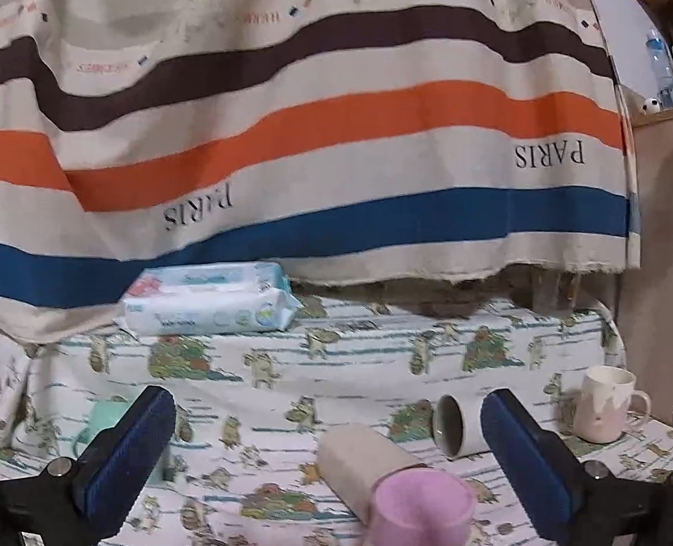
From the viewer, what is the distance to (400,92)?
423 mm

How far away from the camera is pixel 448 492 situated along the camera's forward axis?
0.187 meters

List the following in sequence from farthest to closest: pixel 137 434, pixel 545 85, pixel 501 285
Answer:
pixel 501 285
pixel 545 85
pixel 137 434

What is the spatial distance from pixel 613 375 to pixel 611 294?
19.1cm

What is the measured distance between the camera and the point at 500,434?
9.3 centimetres

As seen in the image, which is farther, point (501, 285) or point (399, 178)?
point (501, 285)

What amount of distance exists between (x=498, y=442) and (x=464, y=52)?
0.471m

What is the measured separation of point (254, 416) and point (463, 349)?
0.281 meters

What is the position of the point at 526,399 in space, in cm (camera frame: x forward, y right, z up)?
(47.8, 29.3, -19.0)

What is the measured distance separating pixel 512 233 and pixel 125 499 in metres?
0.538

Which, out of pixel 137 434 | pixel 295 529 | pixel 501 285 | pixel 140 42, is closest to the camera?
pixel 137 434

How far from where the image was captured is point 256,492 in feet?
1.054

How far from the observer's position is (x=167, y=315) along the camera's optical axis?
37.2 cm

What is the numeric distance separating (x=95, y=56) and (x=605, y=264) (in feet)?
2.642

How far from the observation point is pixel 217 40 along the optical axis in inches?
14.95

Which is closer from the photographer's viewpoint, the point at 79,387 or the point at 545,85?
the point at 79,387

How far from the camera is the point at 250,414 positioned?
16.08 inches

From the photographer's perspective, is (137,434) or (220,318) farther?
(220,318)

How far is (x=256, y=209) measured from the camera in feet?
1.514

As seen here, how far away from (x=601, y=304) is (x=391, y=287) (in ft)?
1.301

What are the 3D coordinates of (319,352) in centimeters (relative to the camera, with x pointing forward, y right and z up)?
(41.2, -2.0, -9.2)

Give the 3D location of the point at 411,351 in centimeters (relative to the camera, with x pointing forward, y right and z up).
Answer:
(43.8, 9.3, -9.7)

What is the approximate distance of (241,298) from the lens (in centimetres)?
39.4
